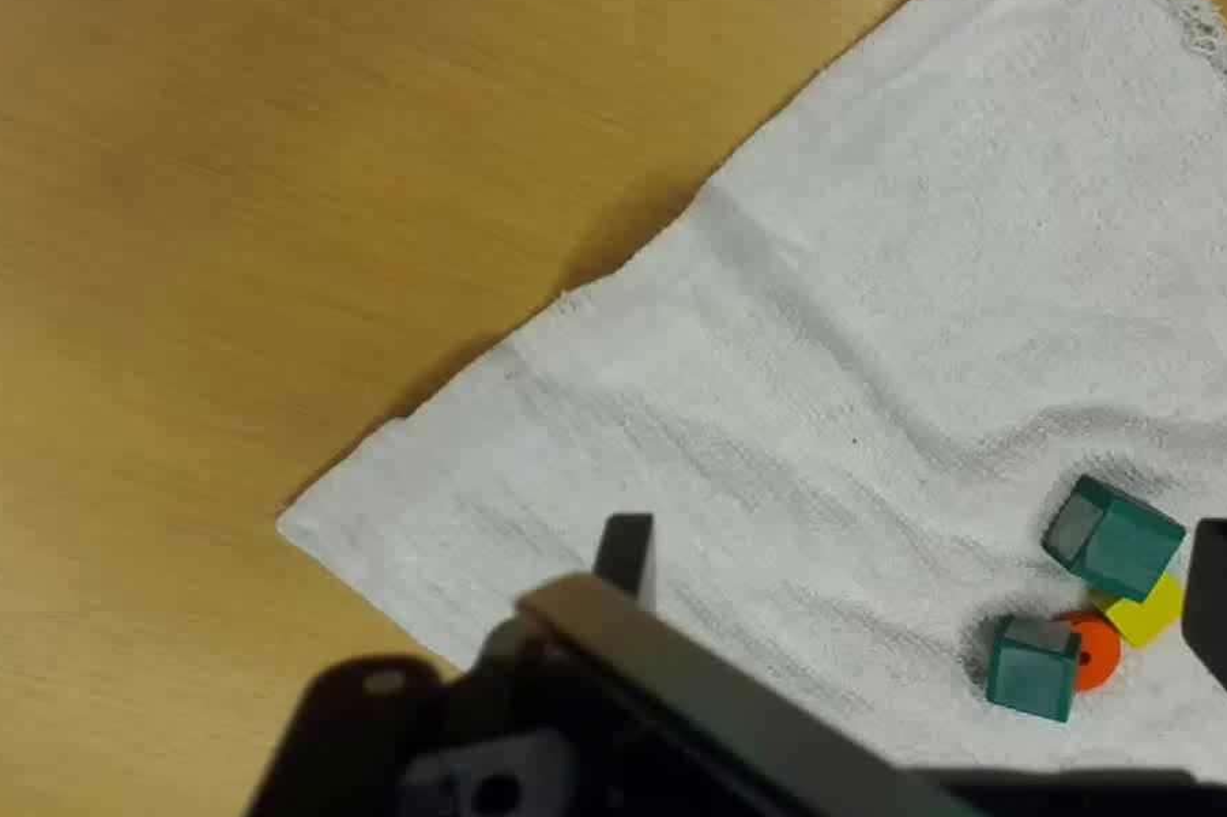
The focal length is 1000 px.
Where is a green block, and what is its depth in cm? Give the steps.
Location: (1122, 541)
Edges: (1084, 583), (1136, 500)
Size in the image = √((1136 - 1084)² + (583 - 500)²) = 98 px
Actual size ≈ 4.0 cm
Distance from the camera = focal length × actual size / size in the image = 1000 × 4.0 / 98 = 40.8 cm
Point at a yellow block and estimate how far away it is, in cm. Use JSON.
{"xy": [1144, 610], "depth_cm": 43.9}
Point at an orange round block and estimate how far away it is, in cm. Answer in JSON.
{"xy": [1095, 651], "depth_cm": 44.0}
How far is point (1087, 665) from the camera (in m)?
0.441
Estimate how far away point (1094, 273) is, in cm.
39.9
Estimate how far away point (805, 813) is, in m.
0.079
